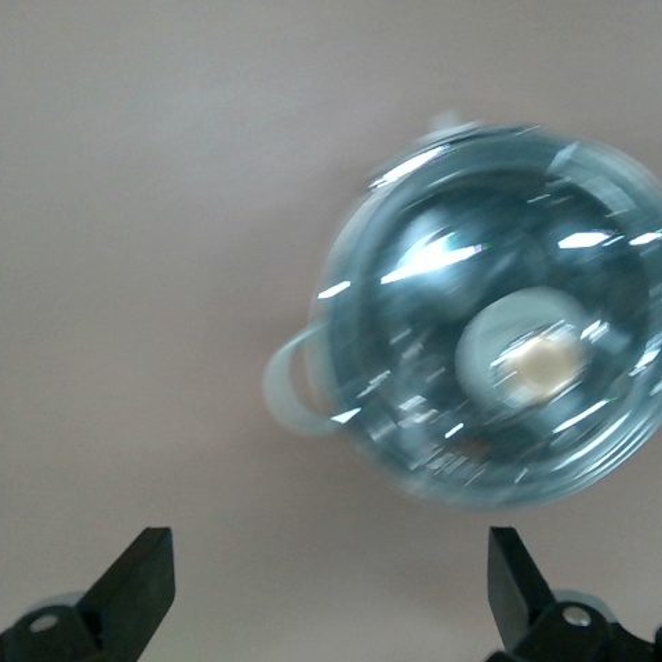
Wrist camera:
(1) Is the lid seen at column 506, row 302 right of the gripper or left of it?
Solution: Right.
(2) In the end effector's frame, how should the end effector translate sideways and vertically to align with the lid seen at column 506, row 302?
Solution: 0.103 m right, 0.068 m up.
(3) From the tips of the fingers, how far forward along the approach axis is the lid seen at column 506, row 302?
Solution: 0.195 m.
